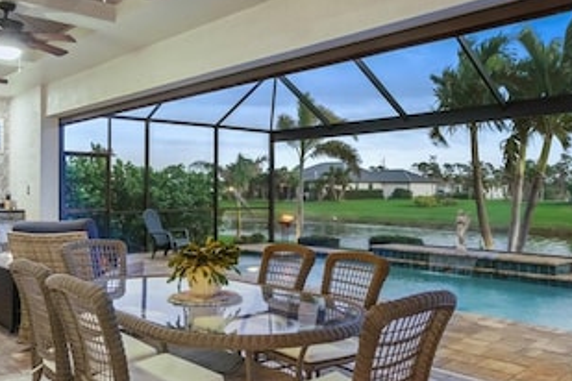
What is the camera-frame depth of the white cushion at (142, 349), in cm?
275.2
